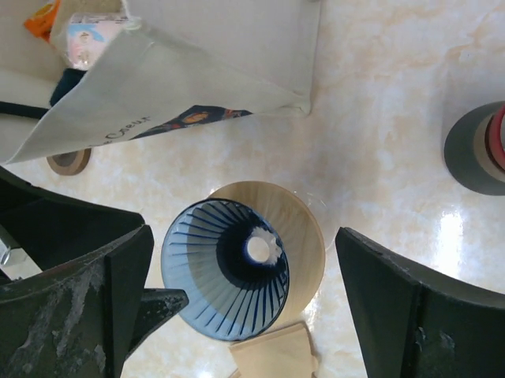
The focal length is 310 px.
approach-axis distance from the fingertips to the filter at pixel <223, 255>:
1.7 inches.
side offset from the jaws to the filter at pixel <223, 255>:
0.8 inches to the left.
